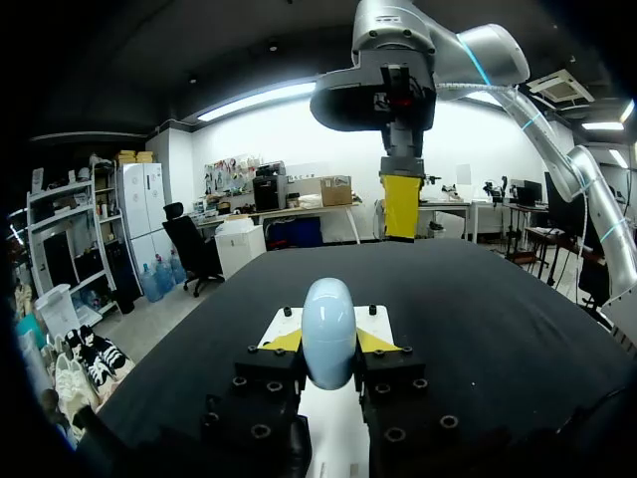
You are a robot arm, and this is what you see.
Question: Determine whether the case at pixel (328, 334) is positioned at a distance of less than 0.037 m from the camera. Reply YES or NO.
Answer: NO.

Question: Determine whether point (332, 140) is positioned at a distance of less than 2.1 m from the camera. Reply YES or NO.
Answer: NO.

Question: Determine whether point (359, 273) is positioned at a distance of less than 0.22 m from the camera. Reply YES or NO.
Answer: NO.

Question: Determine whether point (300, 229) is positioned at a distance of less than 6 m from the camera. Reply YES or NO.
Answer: YES.

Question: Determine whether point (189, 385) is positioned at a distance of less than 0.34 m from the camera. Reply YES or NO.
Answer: YES.

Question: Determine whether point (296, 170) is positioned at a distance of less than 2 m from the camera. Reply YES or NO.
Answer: NO.

